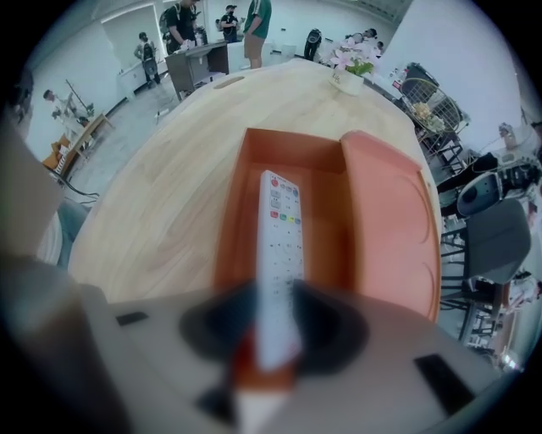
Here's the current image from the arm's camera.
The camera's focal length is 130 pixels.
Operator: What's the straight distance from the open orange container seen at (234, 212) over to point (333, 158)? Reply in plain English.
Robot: 13.7 cm or so.
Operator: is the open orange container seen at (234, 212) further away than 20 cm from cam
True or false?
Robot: False.
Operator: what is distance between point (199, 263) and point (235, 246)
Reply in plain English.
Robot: roughly 5.0 cm
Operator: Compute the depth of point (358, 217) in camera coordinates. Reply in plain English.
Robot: It's 9.5 cm away.
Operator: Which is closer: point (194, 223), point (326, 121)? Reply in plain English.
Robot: Point (194, 223) is nearer the lens.
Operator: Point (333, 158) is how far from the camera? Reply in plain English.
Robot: Maybe 14.8 cm.
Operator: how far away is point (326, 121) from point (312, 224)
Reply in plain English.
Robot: Roughly 24.0 cm.
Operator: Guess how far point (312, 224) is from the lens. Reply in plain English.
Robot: The depth is 15.5 cm.
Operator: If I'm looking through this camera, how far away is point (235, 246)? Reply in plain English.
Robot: It's about 13.8 cm away.
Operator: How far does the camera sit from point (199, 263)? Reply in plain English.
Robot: Approximately 13.3 cm.
